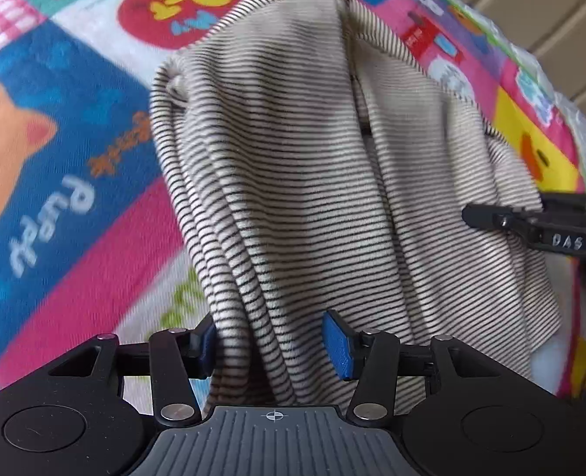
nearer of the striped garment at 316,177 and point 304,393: point 304,393
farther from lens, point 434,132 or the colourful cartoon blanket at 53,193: point 434,132
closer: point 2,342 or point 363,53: point 2,342
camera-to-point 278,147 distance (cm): 14.9
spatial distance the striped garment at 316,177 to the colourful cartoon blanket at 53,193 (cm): 14.3
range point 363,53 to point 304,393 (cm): 21.5
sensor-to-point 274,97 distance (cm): 15.1
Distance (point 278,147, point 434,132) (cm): 12.4
